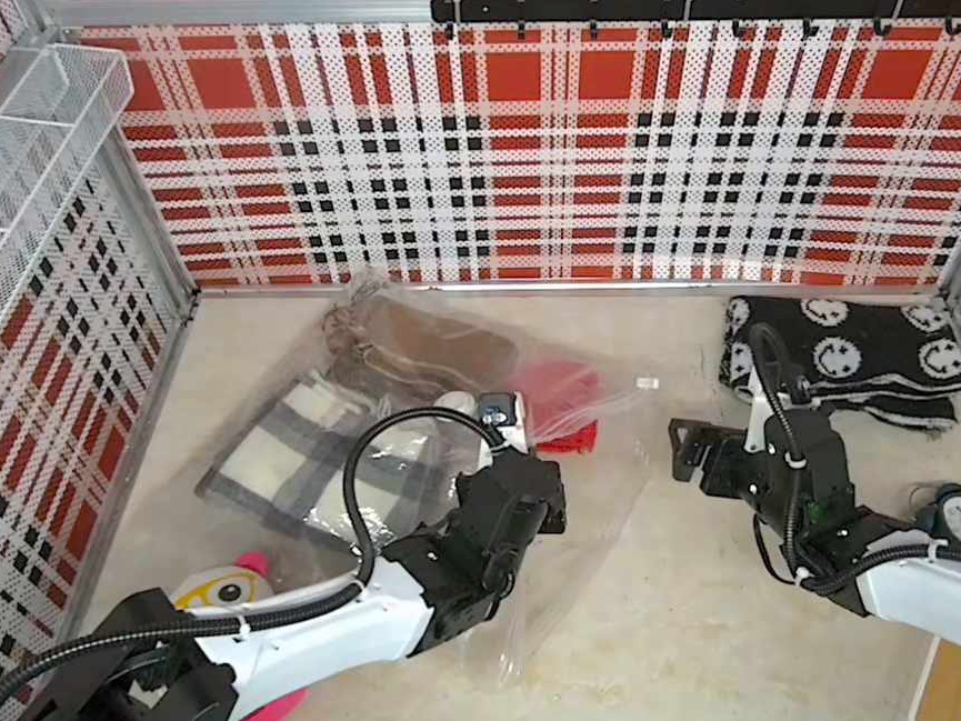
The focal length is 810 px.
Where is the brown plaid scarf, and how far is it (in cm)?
(372, 337), 109.8 cm
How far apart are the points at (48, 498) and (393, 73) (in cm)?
65.2
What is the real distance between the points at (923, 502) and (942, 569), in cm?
43.3
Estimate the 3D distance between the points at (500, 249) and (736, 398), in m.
0.420
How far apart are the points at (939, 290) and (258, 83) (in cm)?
103.3
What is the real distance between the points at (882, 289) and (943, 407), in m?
0.282
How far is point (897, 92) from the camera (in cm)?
103.3
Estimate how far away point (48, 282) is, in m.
0.956
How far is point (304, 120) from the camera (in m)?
1.053
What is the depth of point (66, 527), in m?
0.976
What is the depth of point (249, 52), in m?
0.976
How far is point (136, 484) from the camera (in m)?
1.027
